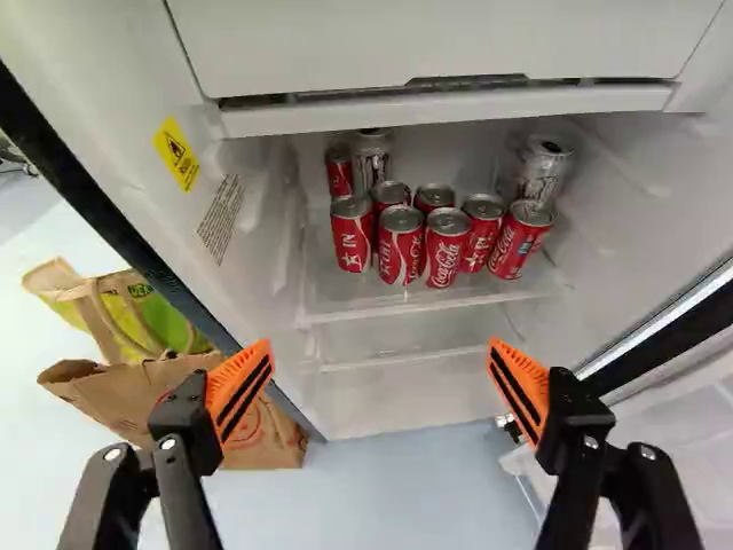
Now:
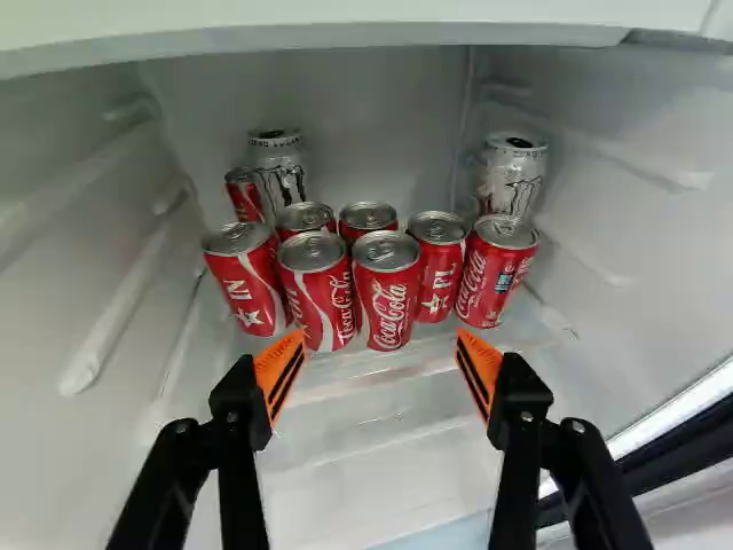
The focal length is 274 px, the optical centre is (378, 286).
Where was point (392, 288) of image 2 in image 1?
[450, 246]
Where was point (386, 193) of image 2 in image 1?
[442, 170]
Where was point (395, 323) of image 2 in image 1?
[448, 269]
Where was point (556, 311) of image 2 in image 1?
[561, 271]
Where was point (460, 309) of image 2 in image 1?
[491, 265]
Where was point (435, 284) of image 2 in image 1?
[477, 246]
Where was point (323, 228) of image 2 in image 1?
[404, 202]
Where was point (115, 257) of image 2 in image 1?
[279, 215]
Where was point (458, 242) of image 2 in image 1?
[497, 218]
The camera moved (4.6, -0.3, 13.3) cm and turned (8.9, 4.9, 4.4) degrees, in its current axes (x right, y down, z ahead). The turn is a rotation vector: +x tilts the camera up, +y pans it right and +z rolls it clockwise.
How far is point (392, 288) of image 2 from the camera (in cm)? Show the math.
Match in image 1: (450, 246)
Lens distortion: small
With the camera's turn undone = (450, 246) rotated by (-8.9, -4.9, -4.4) degrees = (423, 285)
Shift in x = 423 − 392 = 31 px
Pixels from centre = 423 − 378 = 45 px
Depth = (focal length × move right − pixels from centre × move ahead) ÷ shift = (274 × 4.6 − 45 × 13.3) ÷ 31 = (1260.4 − 598.5) ÷ 31 = 661.9 ÷ 31 = 21.4 cm
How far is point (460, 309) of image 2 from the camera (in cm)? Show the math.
Match in image 1: (491, 265)
Lens distortion: small
With the camera's turn undone = (491, 265) rotated by (-8.9, -4.9, -4.4) degrees = (464, 300)
Shift in y = 300 − 309 = -9 px, too small to triangulate
Depth by eye ≈ 28.3 cm
